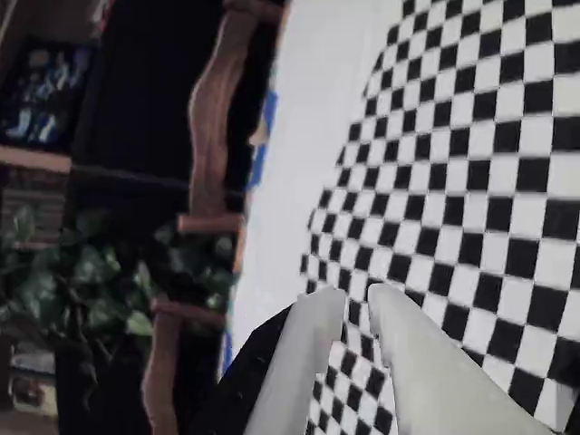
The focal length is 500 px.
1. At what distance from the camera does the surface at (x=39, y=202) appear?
Approximately 105.2 centimetres
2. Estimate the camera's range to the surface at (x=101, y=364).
Approximately 105.4 centimetres
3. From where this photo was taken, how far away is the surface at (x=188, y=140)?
Approximately 115.5 centimetres
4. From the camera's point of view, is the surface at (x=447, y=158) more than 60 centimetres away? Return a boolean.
False
